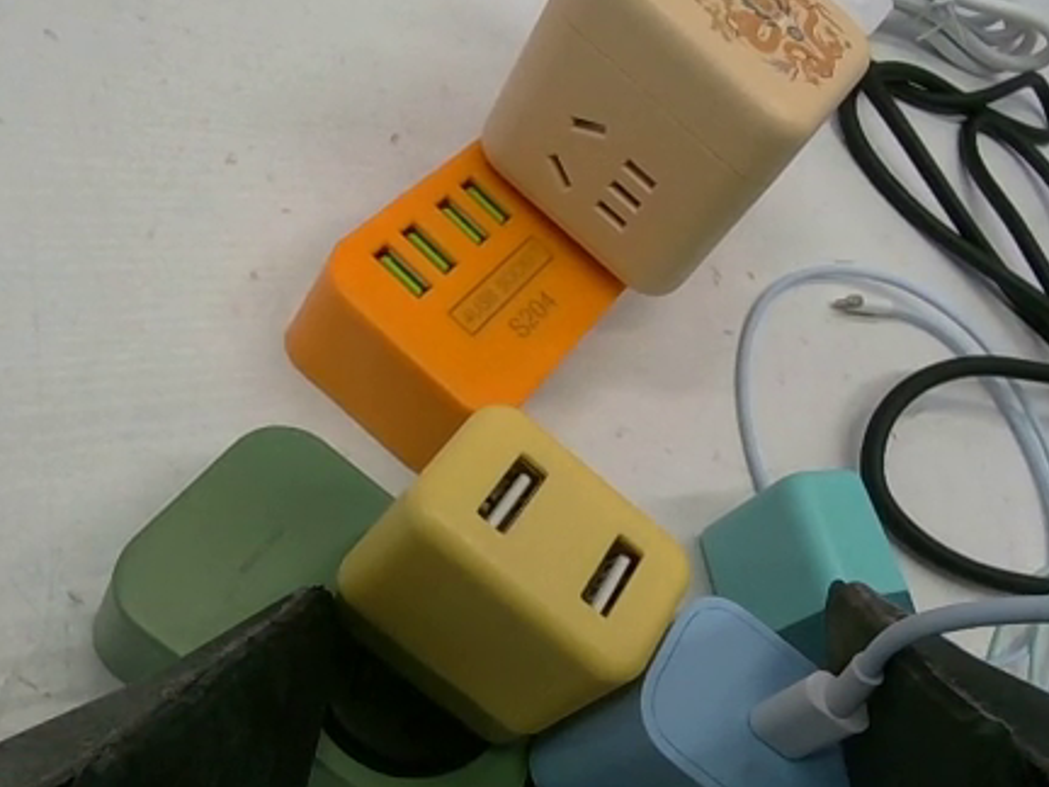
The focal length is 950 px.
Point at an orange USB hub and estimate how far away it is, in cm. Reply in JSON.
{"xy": [440, 312], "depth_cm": 19.2}
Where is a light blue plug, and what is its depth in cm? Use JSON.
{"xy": [661, 773], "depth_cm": 13.4}
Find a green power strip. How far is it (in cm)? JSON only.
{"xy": [268, 521], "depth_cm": 15.9}
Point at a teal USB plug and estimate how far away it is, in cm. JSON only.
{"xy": [807, 533], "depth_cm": 21.1}
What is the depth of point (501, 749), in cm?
16.1
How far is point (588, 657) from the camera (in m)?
0.126
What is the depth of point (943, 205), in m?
0.360
